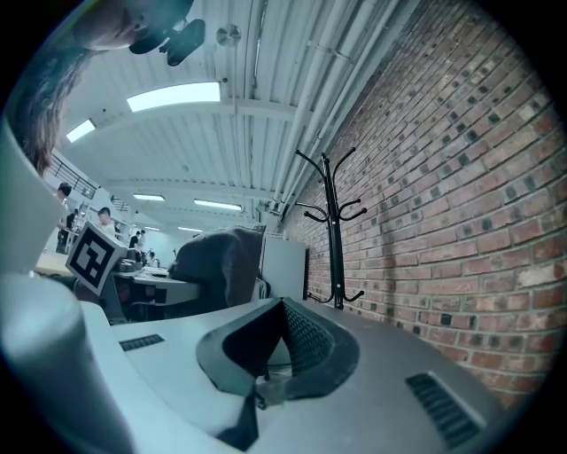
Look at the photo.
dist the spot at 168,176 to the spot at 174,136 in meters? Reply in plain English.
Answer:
Approximately 1.42 metres.
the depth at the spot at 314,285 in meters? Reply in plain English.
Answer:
Roughly 1.31 metres.
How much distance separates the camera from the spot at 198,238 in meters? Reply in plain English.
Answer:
About 0.18 metres.
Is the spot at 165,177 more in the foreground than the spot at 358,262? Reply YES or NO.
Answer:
NO
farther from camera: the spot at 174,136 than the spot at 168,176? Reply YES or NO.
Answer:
NO
